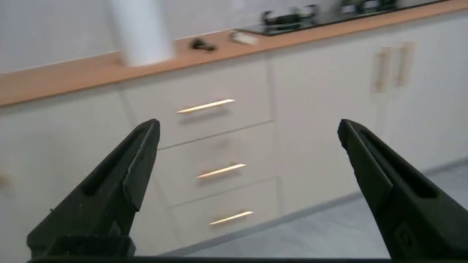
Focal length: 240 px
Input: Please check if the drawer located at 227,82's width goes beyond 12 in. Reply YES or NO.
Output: NO.
